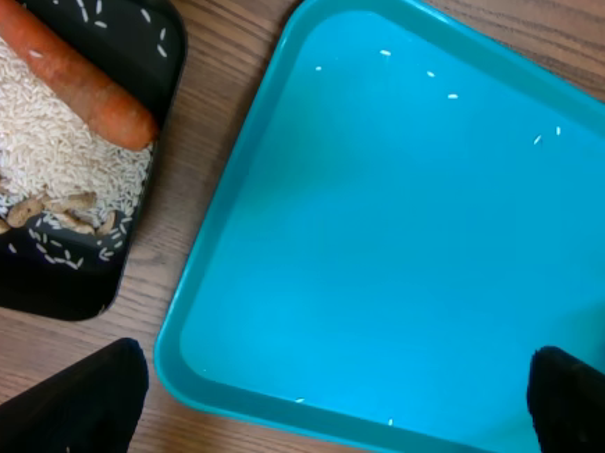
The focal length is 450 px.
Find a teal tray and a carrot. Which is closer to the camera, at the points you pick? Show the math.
Teal tray: at (459, 223), depth ≈ 31.8 cm
Carrot: at (113, 113), depth ≈ 23.1 cm
Compare the depths: 23.1 < 31.8
Answer: carrot
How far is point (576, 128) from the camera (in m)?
0.308
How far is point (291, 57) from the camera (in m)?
0.262
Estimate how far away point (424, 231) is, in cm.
31.6
